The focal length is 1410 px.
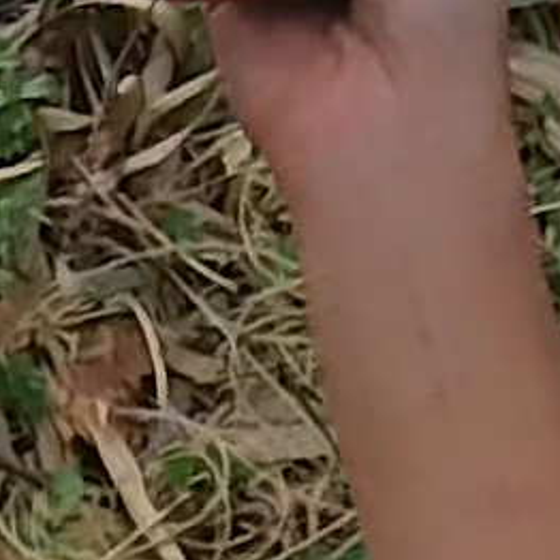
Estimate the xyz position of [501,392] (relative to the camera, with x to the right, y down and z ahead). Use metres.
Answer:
(0.054, 0.027, 0.349)

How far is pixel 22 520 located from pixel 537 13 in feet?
1.996

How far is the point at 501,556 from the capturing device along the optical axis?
0.346m

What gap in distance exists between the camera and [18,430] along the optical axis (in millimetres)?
917

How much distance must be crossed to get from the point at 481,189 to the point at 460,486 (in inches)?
2.85

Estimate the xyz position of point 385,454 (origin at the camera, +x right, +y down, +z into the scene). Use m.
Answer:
(0.026, 0.043, 0.352)

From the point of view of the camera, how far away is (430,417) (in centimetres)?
34.7

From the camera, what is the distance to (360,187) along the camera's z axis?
34.4 cm

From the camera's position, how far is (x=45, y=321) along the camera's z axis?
956 mm

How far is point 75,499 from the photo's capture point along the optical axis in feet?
2.865

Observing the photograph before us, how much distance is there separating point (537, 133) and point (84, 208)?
337 mm

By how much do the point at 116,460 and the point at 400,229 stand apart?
58.6 cm

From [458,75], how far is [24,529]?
0.584 metres

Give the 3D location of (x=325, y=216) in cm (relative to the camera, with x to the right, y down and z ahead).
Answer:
(1.1, -1.6, 34.7)

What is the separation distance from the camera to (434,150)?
343 millimetres

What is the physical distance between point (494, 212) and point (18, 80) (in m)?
0.745

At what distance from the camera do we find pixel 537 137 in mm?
1041

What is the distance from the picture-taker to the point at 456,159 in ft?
1.127
